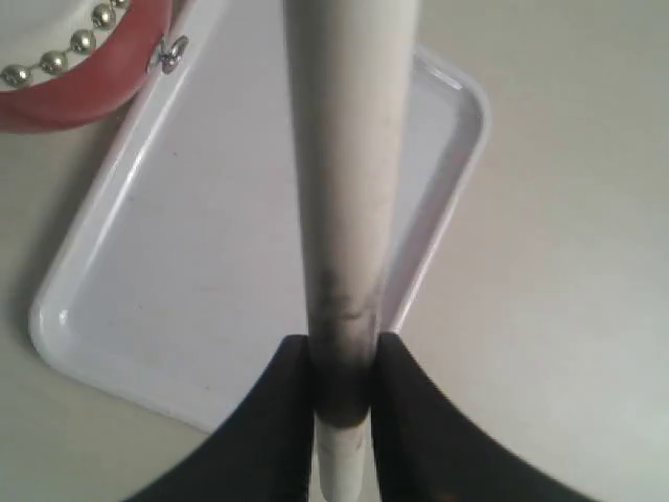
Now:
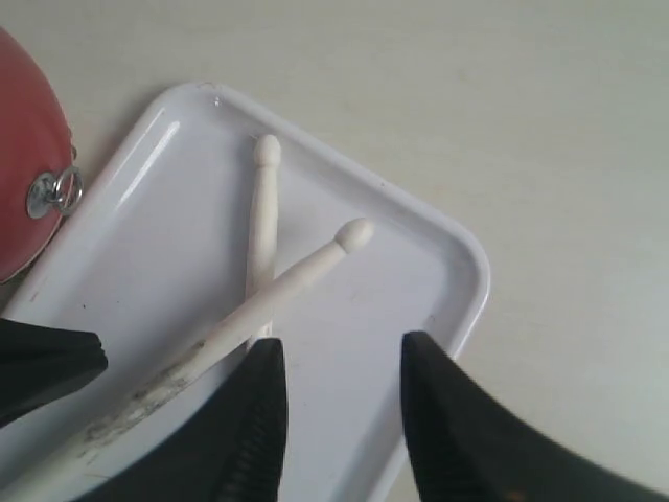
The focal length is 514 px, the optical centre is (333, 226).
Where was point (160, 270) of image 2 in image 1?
[225, 140]
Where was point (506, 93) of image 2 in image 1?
[525, 86]
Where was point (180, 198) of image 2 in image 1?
[255, 85]
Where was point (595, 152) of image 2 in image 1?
[570, 153]
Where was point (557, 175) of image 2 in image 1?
[539, 161]
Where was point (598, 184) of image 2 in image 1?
[564, 178]
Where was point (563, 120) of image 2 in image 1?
[558, 121]
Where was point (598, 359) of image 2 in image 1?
[520, 301]
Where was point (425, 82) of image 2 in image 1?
[471, 55]
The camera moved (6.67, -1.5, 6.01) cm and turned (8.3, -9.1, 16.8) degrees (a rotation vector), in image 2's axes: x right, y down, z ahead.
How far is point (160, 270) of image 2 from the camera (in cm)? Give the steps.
Match in image 1: (225, 140)
Lens distortion: small
Corrected for the turn = (225, 140) rotated by (-8.3, 9.1, -16.8) degrees = (299, 237)
Shift in x = 299 − 160 = 139 px
Pixels from centre = 299 − 333 = -34 px
Depth = (focal length × move right − pixels from centre × move ahead) ÷ shift = (514 × 6.67 − (-34) × 6.01) ÷ 139 = (3428.38 − (-204.34)) ÷ 139 = 3632.72 ÷ 139 = 26.1 cm
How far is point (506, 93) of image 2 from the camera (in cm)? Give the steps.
Match in image 1: (525, 86)
Lens distortion: small
Corrected for the turn = (525, 86) rotated by (-8.3, 9.1, -16.8) degrees = (573, 93)
Shift in x = 573 − 506 = 67 px
Pixels from centre = 573 − 333 = 240 px
Depth = (focal length × move right − pixels from centre × move ahead) ÷ shift = (514 × 6.67 − 240 × 6.01) ÷ 67 = (3428.38 − 1442.4) ÷ 67 = 1985.98 ÷ 67 = 29.6 cm
